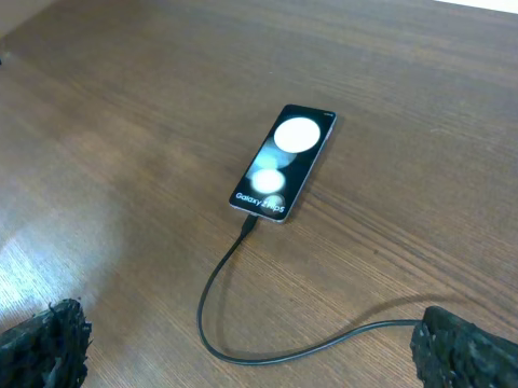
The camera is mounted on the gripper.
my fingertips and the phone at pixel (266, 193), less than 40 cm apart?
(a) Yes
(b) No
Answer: (a)
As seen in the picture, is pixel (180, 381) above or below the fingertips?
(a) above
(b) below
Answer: (b)
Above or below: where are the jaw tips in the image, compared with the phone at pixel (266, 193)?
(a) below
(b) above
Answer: (a)
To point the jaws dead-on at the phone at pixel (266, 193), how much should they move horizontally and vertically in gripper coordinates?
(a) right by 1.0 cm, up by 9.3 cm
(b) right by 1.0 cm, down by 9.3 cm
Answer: (b)
